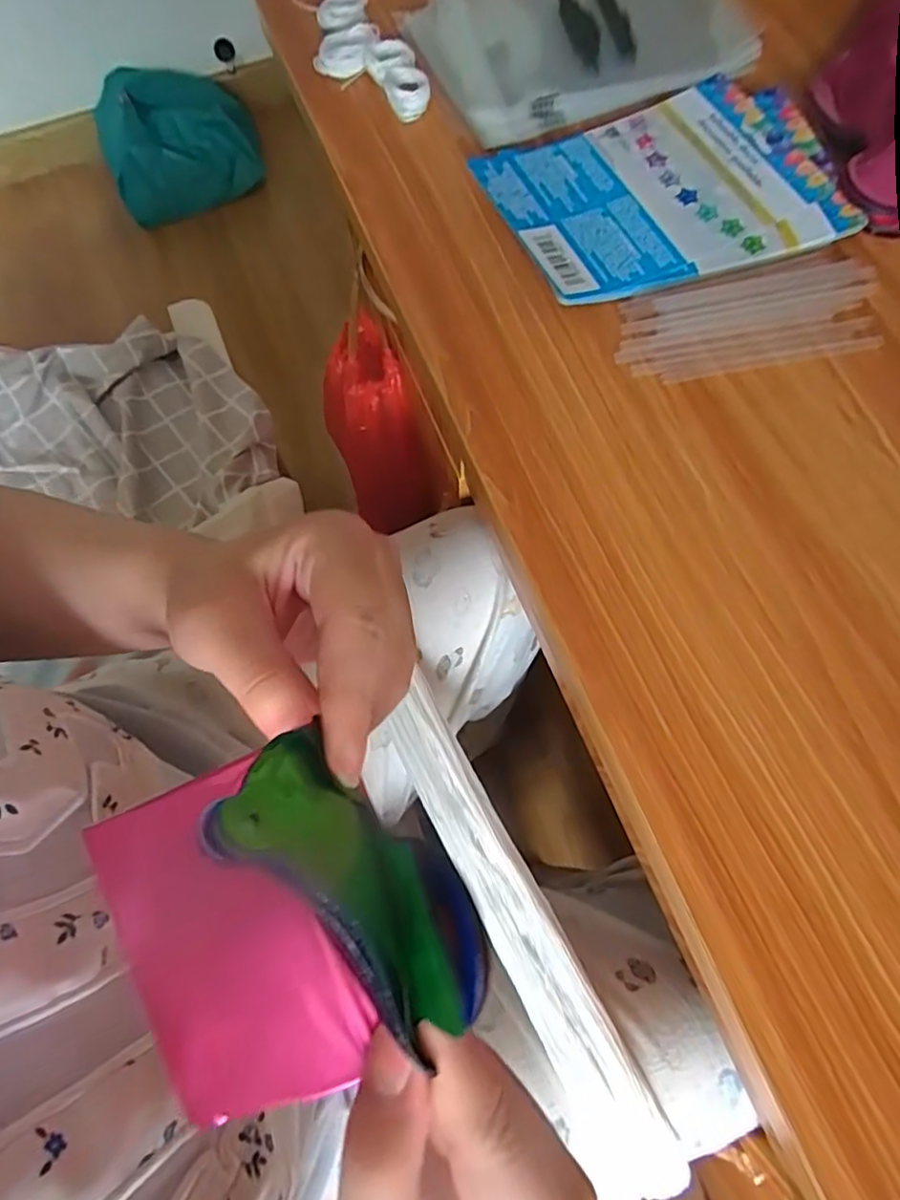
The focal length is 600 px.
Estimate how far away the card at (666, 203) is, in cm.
34.8
